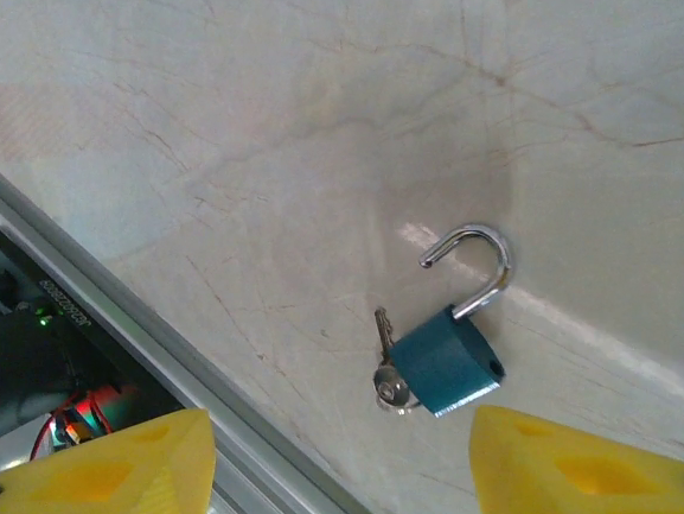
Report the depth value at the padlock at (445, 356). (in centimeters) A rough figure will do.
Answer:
Maybe 13cm.
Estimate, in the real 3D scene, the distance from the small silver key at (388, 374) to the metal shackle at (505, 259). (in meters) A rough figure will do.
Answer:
It comes to 0.05m.
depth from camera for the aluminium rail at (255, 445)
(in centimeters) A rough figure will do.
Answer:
The depth is 21cm.
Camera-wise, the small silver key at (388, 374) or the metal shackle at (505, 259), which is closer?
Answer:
The metal shackle, by the look of it.
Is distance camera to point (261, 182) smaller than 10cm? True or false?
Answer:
False.
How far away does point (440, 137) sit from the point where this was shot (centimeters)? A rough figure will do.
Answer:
12cm.
